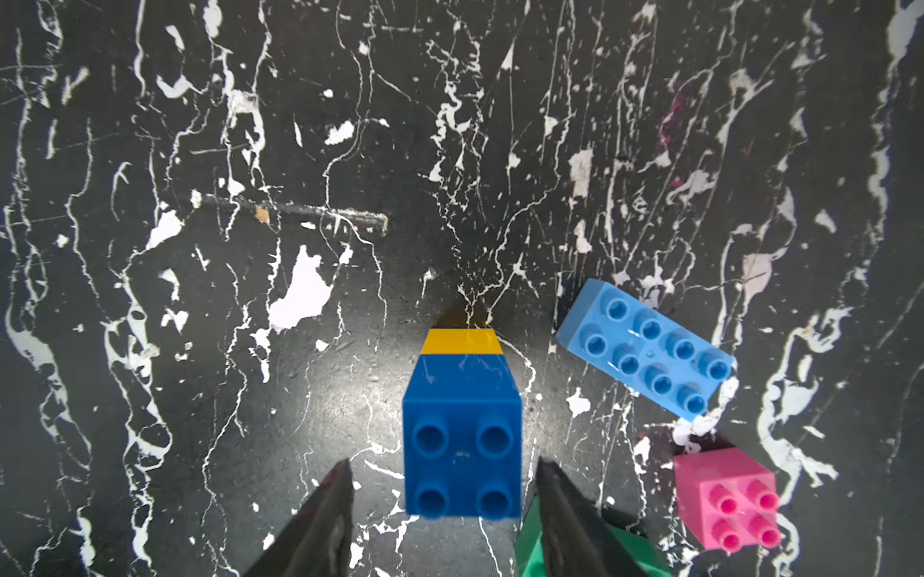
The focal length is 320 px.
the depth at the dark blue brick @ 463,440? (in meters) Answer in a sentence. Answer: The distance between the lens and the dark blue brick @ 463,440 is 0.082 metres.
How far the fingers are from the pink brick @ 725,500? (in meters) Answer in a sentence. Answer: Measured at the fingertips, my distance to the pink brick @ 725,500 is 0.131 metres.
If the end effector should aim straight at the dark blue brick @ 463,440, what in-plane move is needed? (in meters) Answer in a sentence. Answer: Before approaching the dark blue brick @ 463,440, the arm must first move 0.003 metres to the right and 0.020 metres up.
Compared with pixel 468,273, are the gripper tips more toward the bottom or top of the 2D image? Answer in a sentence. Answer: The gripper tips are closer to the bottom edge than pixel 468,273.
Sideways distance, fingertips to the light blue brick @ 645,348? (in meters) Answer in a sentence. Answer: Centering the tool tip on the light blue brick @ 645,348 calls for a sideways translation of 0.083 metres to the right.
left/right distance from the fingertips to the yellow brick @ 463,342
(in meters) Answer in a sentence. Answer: Centering the tool tip on the yellow brick @ 463,342 calls for a sideways translation of 0.005 metres to the right.
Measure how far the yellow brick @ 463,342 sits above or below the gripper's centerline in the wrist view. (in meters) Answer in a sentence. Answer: From the hand camera's perspective, the yellow brick @ 463,342 is offset from the gripper centerline by 0.010 metres up.
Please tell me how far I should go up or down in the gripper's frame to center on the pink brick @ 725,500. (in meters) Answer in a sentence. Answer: The TCP, moving up or down in the tool frame to center on the pink brick @ 725,500, needs to go 0.050 metres down.
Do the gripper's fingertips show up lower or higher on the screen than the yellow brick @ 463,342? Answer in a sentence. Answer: In the picture, the gripper's fingertips appear lower than the yellow brick @ 463,342.
